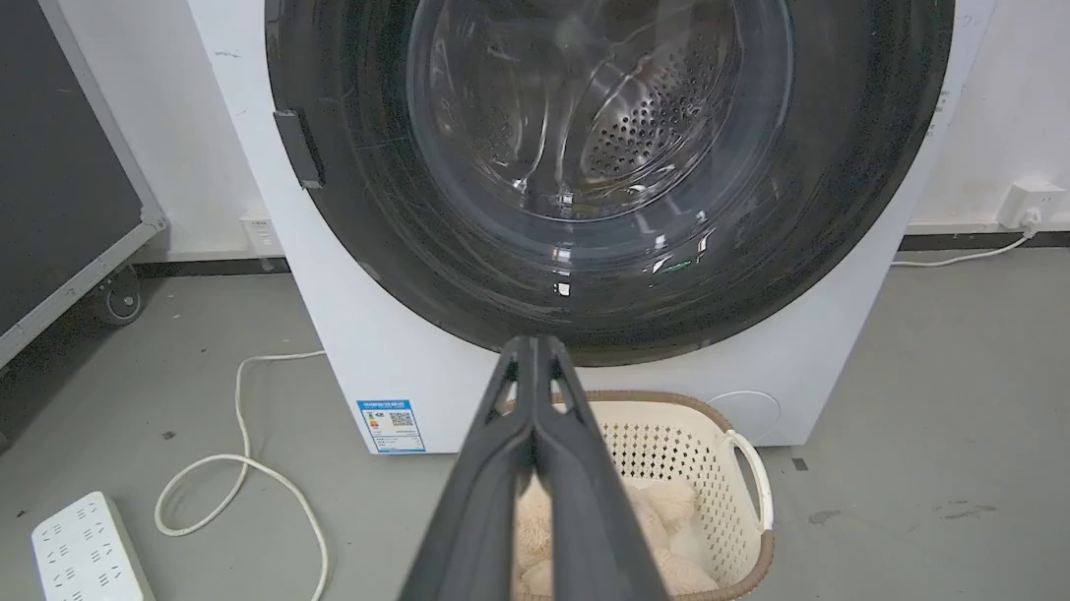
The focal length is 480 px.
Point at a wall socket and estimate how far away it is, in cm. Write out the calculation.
Position in the image: (1035, 194)
Edge pixels: (1018, 229), (1042, 180)
Span in the image = √((1042 − 1018)² + (229 − 180)²) = 55 px
Actual span ≈ 10.5 cm
Depth = focal length × actual span / span in the image = 480 × 10.5 / 55 = 91.6 cm
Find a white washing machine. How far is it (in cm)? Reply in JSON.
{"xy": [605, 164], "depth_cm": 45.1}
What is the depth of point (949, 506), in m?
0.600
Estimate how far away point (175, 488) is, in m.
0.681
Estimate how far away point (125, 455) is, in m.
0.734
